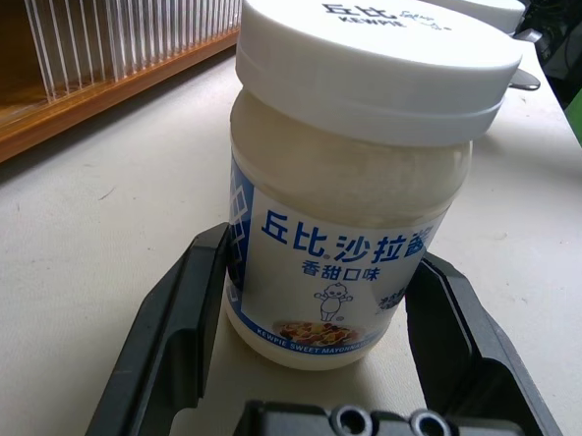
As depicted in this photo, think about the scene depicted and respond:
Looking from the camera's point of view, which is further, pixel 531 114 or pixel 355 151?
pixel 531 114

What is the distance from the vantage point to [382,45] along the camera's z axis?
0.060m

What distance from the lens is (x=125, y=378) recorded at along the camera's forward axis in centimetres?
6.2

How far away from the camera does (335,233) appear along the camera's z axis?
0.077 metres

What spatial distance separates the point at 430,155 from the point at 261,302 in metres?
0.054

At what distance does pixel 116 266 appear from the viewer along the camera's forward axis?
5.61 inches

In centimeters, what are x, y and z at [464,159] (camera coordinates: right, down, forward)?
(3.4, -1.1, 7.5)

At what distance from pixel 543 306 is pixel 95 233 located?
0.186 metres

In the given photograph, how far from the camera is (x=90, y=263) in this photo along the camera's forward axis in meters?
0.142

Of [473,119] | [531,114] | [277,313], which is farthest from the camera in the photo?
[531,114]

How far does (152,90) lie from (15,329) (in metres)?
0.184

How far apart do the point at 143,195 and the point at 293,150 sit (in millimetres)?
127

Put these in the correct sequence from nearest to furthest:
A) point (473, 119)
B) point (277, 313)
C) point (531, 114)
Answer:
1. point (473, 119)
2. point (277, 313)
3. point (531, 114)

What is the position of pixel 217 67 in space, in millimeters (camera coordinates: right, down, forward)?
(-58, -121, 308)

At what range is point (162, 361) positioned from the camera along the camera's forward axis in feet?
0.217

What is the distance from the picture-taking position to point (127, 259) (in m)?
0.146

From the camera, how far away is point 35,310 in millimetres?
123

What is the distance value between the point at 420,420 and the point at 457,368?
20mm

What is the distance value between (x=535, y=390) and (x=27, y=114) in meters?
0.216

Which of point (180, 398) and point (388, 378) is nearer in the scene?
point (180, 398)

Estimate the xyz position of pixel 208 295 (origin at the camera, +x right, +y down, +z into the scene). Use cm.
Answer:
(-1.7, 1.6, 8.0)

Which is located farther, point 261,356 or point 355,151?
point 261,356

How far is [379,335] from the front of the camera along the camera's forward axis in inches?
4.54
